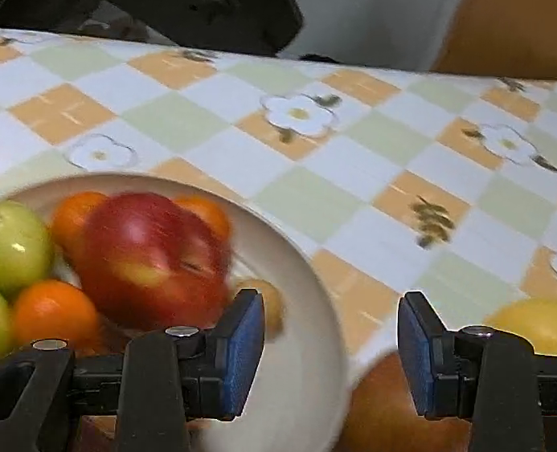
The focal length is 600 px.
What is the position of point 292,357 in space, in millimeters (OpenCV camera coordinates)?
(6, 61, 276)

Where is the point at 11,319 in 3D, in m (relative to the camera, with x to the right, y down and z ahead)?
(-0.106, 0.039, 0.221)

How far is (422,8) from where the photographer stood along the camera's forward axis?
1.216 meters

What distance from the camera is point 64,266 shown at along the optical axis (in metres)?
0.272

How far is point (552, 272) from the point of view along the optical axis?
0.366m

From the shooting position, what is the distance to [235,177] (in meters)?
0.372

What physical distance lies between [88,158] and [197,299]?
6.16 inches

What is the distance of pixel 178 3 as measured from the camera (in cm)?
106.4

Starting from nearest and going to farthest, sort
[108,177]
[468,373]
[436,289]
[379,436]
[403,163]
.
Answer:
[468,373]
[379,436]
[108,177]
[436,289]
[403,163]

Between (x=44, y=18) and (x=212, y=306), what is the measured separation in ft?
3.606

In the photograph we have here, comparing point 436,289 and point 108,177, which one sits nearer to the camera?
point 108,177

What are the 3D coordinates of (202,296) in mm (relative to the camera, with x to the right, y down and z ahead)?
(-31, 29, 242)

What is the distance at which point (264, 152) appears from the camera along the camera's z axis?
395 millimetres

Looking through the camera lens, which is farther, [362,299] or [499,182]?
[499,182]

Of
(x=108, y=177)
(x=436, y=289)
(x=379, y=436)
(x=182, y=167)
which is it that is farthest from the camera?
(x=182, y=167)

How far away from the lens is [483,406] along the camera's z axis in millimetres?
80

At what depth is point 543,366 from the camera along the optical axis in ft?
0.323

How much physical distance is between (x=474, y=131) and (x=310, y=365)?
0.290m

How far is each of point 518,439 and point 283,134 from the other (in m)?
0.360

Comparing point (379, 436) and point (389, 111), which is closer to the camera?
point (379, 436)

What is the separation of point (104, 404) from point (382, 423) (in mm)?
142

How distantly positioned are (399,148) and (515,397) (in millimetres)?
364

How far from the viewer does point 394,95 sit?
19.30 inches
